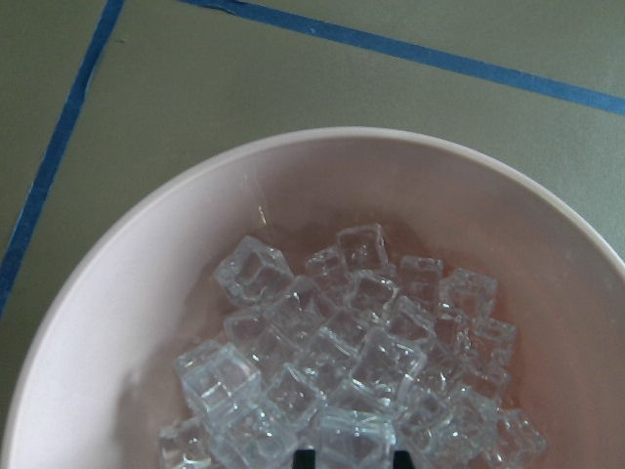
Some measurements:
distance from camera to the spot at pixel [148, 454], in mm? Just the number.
181
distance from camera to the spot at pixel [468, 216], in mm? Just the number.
172
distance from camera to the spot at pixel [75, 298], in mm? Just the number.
138
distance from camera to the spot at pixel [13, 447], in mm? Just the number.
128
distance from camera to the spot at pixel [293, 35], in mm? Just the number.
257
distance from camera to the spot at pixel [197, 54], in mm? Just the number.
254
